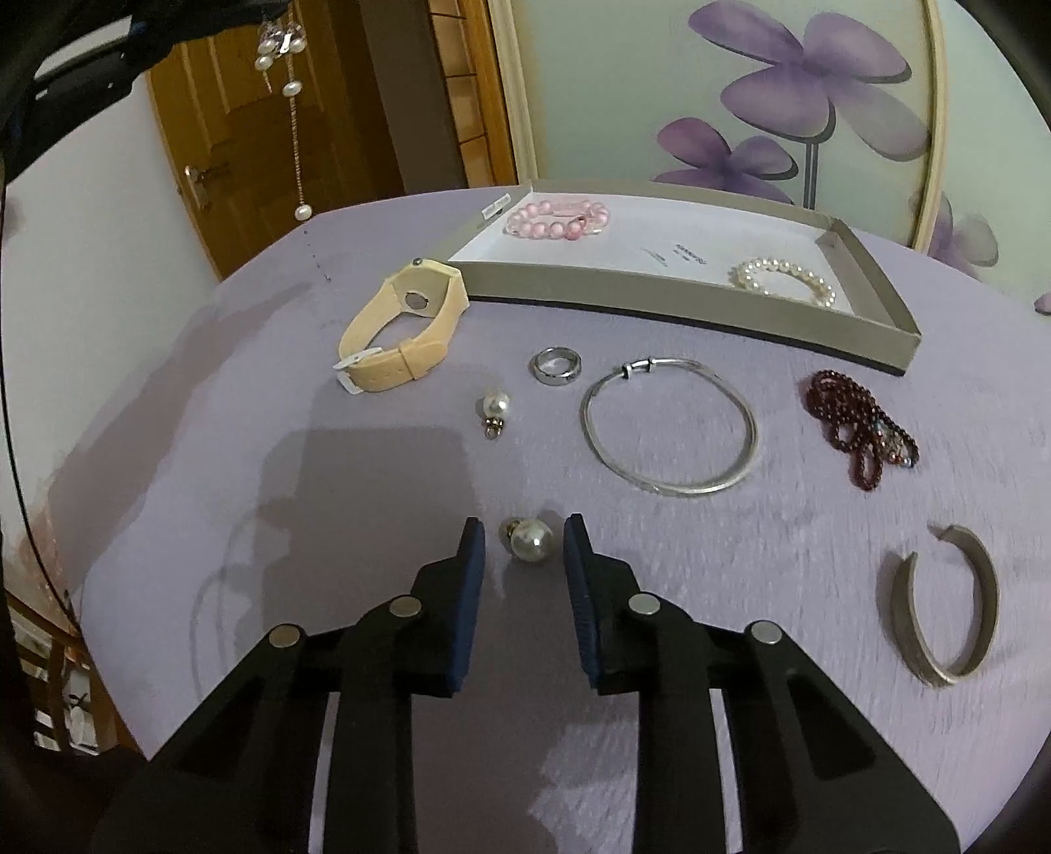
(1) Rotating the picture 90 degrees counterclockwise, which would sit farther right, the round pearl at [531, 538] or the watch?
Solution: the round pearl
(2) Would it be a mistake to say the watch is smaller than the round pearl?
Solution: yes
